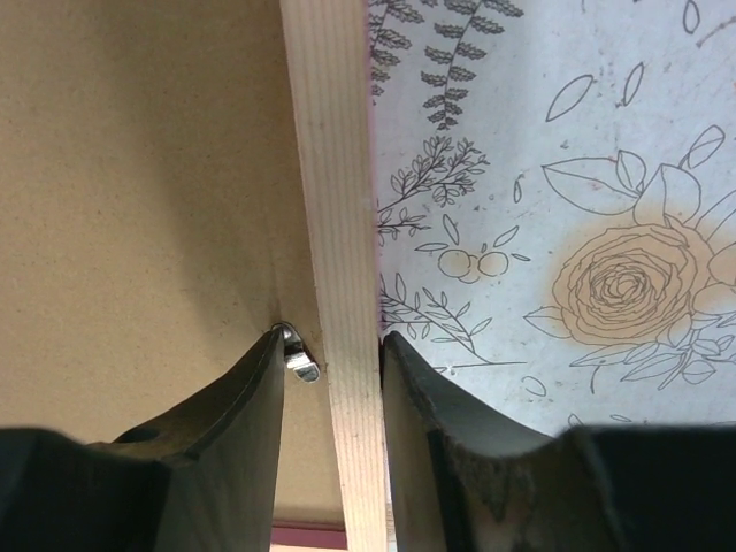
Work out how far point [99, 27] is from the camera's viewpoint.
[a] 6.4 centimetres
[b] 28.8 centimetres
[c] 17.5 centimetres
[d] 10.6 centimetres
[d]
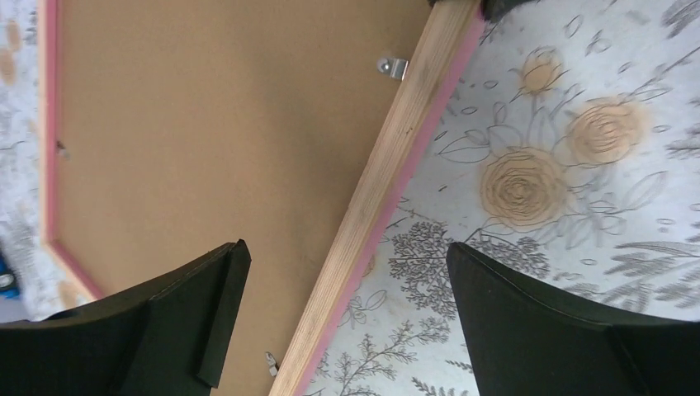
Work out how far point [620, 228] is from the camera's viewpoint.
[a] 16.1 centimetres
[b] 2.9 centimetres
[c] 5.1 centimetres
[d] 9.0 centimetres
[a]
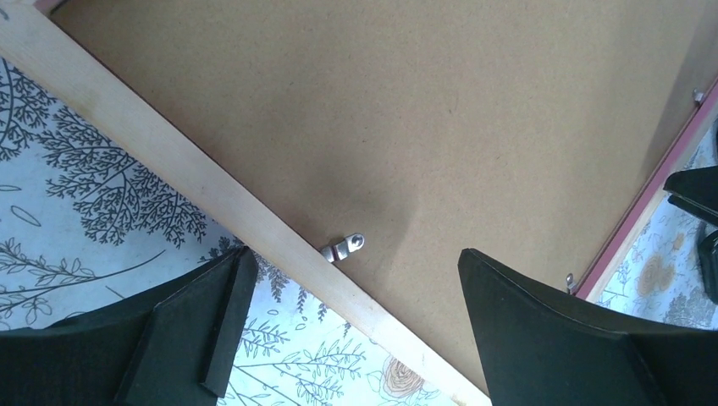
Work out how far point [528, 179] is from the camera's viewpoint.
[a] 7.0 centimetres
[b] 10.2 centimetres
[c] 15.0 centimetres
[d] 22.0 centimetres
[d]
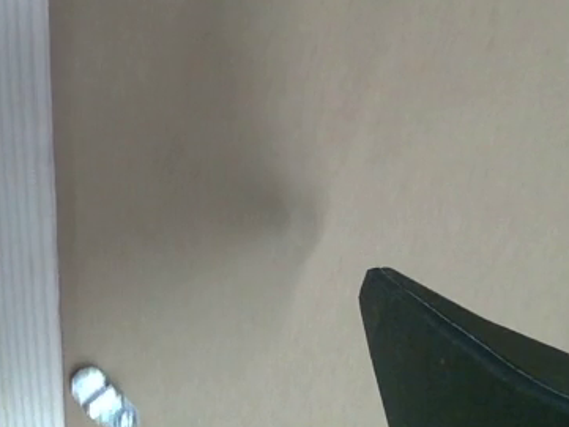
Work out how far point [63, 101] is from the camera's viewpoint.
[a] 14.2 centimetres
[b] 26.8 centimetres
[a]
